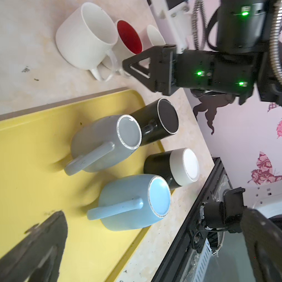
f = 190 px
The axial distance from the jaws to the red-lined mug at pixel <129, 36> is 0.43 meters.
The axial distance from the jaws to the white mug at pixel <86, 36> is 0.29 meters.
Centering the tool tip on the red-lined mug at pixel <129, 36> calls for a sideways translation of 0.06 meters to the left.
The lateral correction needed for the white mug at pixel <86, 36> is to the left.
